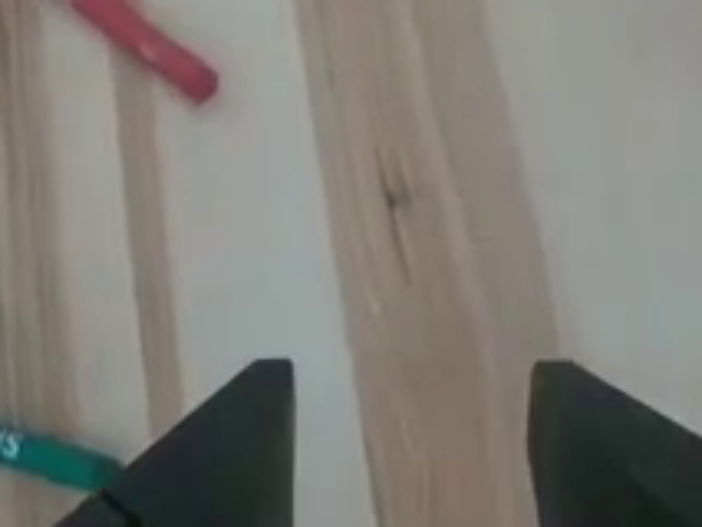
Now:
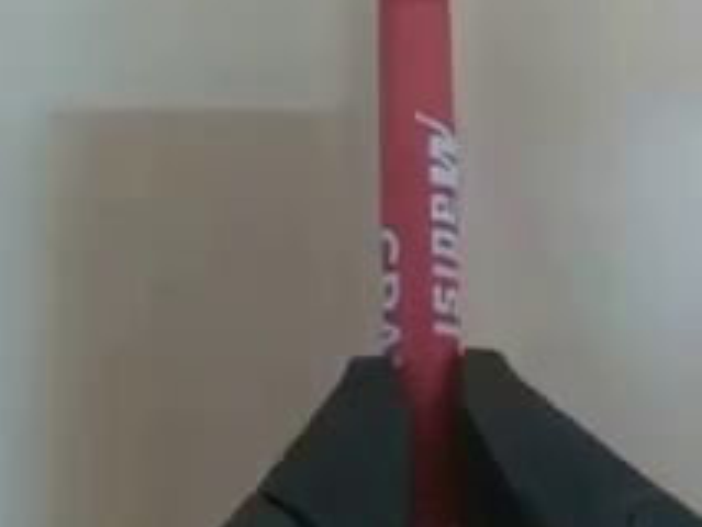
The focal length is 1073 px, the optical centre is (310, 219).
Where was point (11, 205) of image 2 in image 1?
[239, 26]
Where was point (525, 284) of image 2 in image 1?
out of view
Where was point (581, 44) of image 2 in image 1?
out of view
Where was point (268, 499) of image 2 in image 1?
on the gripper
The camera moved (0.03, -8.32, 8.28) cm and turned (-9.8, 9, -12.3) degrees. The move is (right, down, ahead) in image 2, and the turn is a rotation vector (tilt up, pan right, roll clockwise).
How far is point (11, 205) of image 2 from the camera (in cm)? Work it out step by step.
In image 1: (239, 26)
Lens distortion: small
Without the rotation = (239, 26) rotated by (9.8, -9, 12.3) degrees = (127, -207)
Shift in y = -207 − 205 = -412 px
Pixels from centre = -207 − 219 = -426 px
Depth = (focal length × move down − pixels from centre × move ahead) / shift = (1073 × (-8.32) − (-426) × 8.28) / (-412) = (-8927.36 − (-3527.28)) / (-412) = -5400.08 / (-412) = 13.1 cm
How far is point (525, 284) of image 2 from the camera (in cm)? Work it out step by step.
In image 1: out of view, so can't triangulate
Depth ≈ 12.2 cm
